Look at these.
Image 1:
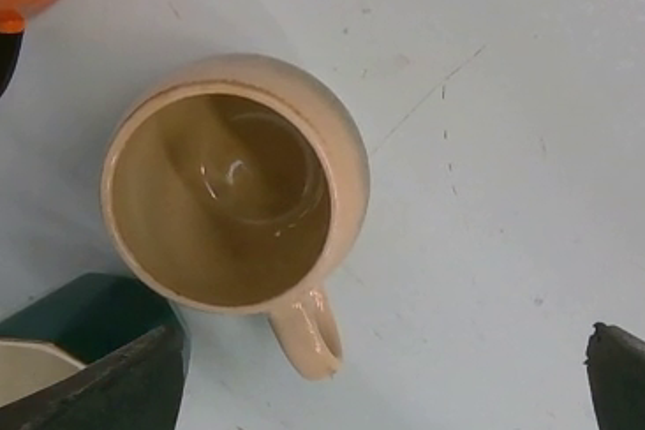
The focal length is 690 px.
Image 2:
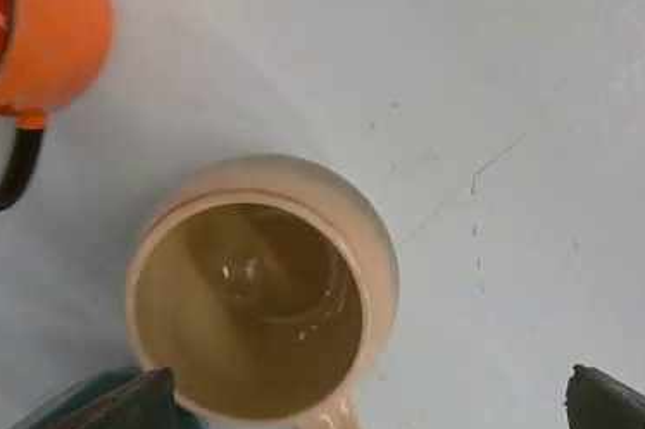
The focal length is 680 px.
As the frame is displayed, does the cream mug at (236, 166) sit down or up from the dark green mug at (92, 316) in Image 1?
up
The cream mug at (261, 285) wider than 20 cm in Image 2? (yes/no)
no
